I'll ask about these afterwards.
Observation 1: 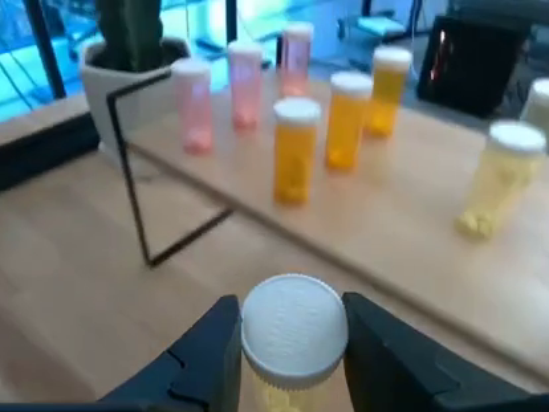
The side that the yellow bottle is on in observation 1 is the right.
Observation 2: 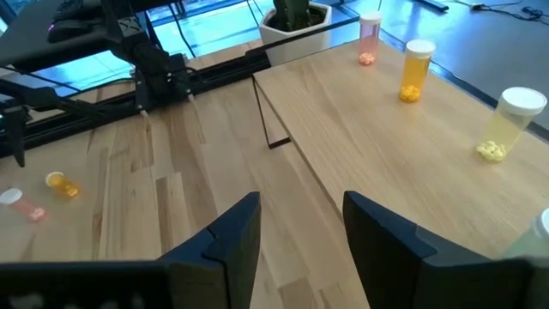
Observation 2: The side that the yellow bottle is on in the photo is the right.
